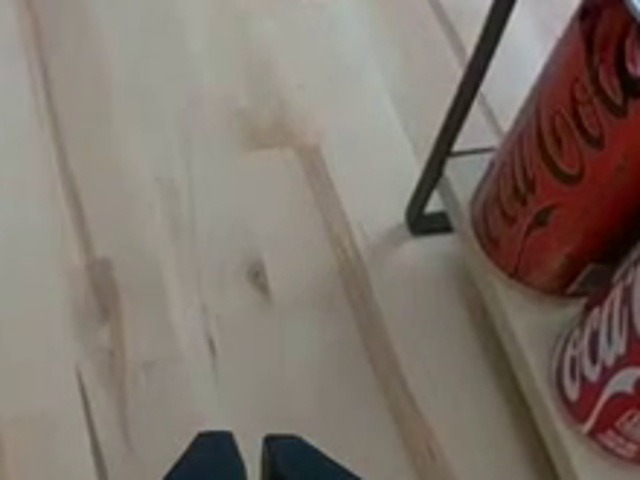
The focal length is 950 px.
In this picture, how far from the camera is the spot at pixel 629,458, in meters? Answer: about 0.333 meters
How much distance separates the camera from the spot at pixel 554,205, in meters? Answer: about 0.336 meters
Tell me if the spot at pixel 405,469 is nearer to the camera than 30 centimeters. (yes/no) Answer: no
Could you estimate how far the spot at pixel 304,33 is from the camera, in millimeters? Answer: about 501 millimeters
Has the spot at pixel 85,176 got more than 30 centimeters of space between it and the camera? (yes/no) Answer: yes
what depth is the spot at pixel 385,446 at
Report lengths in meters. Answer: about 0.378 meters
